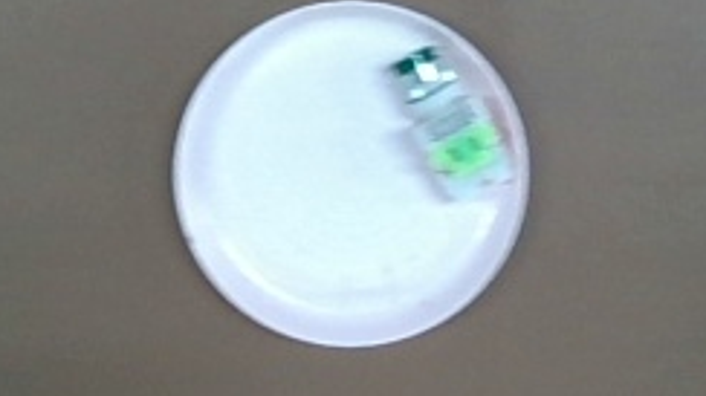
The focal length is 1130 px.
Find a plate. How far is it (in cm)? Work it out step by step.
Position in the image: (313, 209)
Edges: (175, 173), (528, 173)
Apparent size = 528 - 175 = 353 px
Physical size ≈ 18.6 cm
Depth = focal length * physical size / apparent size = 1130 * 18.6 / 353 = 59.5 cm
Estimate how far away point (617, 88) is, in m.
0.601
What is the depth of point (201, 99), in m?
0.590
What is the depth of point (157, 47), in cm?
59.9
